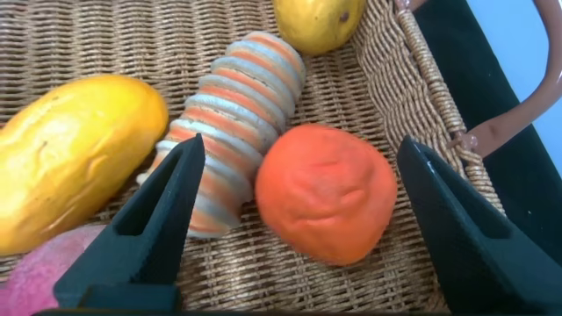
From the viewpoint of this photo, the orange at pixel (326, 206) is 131 millimetres away.
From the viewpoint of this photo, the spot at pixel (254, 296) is 176 millimetres away.
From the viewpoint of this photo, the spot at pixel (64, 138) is 137 millimetres away.
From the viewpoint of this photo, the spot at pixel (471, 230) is 83 millimetres away.
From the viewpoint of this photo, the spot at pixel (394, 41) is 204 millimetres away.
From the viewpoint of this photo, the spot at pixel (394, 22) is 200 millimetres away.
